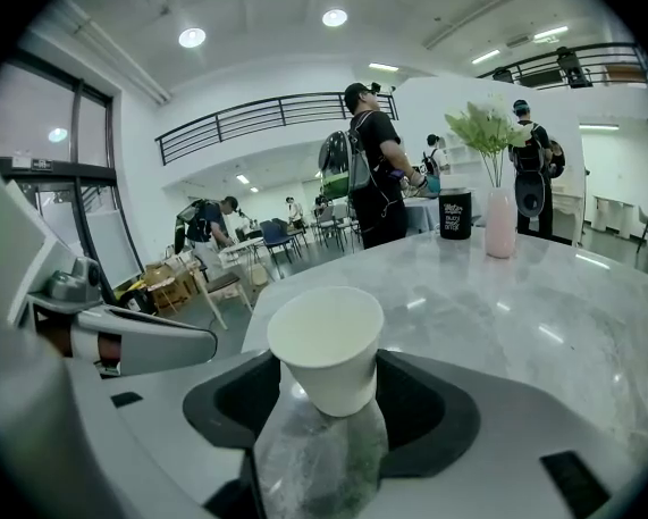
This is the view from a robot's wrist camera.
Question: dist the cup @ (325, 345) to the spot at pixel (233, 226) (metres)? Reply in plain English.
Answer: Measured point to point, the cup @ (325, 345) and the spot at pixel (233, 226) are 4.69 metres apart.

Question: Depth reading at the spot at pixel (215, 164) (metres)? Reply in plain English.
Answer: In this image, the depth of the spot at pixel (215, 164) is roughly 3.14 metres.

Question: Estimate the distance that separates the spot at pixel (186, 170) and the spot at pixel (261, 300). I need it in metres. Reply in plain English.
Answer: The 3D distance between the spot at pixel (186, 170) and the spot at pixel (261, 300) comes to 4.51 metres.

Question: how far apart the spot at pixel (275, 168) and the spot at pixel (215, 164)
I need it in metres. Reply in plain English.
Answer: The 3D distance between the spot at pixel (275, 168) and the spot at pixel (215, 164) comes to 1.61 metres.

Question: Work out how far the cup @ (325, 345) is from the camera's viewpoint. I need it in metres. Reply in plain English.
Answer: From the viewpoint of this photo, the cup @ (325, 345) is 0.09 metres away.

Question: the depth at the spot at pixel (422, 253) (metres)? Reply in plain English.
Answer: The photo places the spot at pixel (422, 253) at a depth of 0.34 metres.

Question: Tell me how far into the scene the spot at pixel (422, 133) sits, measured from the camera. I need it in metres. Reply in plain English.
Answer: The camera sees the spot at pixel (422, 133) at a depth of 2.95 metres.

